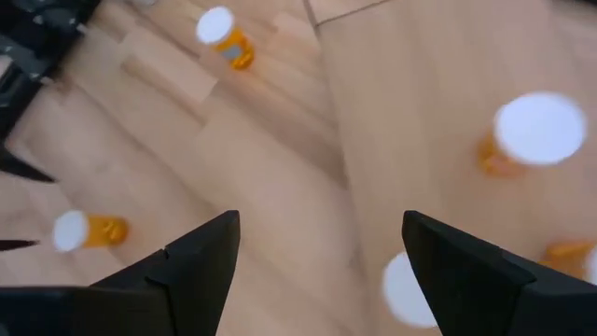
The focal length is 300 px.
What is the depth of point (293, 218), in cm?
33.3
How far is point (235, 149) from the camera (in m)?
0.373
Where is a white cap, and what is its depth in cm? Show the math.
Position in the image: (539, 132)
Opposite edges: (540, 91), (540, 164)
Apparent size = 164 - 91 = 73 px
True size ≈ 4.6 cm
Distance = focal length · true size / apparent size = 300 · 4.6 / 73 = 18.9 cm
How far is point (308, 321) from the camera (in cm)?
30.5
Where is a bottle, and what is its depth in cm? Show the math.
Position in the image: (220, 34)
Opposite edges: (203, 16), (253, 56)
Apparent size = √((253 - 203)² + (56 - 16)²) = 64 px
True size ≈ 7.3 cm
Distance = focal length · true size / apparent size = 300 · 7.3 / 64 = 34.2 cm
